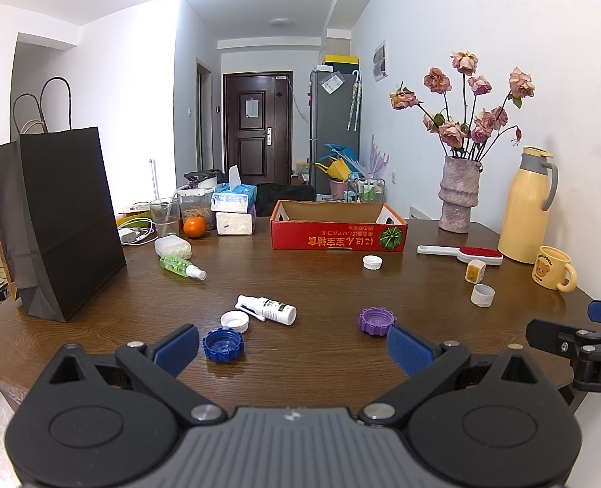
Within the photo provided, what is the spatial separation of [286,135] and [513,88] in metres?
4.544

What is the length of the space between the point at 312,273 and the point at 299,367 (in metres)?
0.264

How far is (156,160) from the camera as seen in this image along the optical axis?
272.0 cm

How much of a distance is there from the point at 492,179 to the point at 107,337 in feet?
4.311

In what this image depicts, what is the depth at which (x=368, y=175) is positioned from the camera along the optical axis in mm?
2651

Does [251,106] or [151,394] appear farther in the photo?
[251,106]

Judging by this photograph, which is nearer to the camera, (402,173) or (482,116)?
(482,116)

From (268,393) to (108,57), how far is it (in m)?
3.593

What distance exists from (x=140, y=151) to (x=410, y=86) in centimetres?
260.2

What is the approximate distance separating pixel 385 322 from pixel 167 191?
9.672ft

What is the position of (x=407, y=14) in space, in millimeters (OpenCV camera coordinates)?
(757, -1624, 1510)

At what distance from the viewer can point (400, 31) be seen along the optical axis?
1.689 metres

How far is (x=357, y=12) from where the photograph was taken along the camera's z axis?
2.592m

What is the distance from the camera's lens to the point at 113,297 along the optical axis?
47.0 cm

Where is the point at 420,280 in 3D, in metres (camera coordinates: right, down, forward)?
(0.244, 0.073, 0.564)

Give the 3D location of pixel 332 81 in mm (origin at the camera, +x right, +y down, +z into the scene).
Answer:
(371, -1829, 2965)

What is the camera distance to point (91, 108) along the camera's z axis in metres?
2.424

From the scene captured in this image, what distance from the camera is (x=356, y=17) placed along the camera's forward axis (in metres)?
2.767

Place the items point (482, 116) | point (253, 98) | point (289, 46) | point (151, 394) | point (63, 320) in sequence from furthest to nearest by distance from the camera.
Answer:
point (253, 98), point (289, 46), point (482, 116), point (63, 320), point (151, 394)

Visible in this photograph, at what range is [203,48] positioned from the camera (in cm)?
326.7

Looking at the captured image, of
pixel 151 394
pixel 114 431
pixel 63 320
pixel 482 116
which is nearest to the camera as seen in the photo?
pixel 114 431

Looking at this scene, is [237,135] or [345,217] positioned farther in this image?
[237,135]

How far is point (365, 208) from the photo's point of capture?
0.890m
